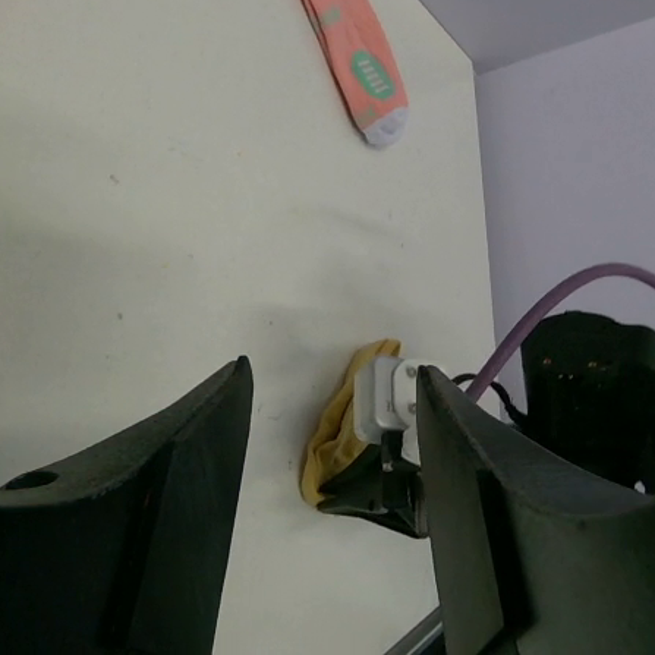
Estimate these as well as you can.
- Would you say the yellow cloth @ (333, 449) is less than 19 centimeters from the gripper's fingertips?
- no
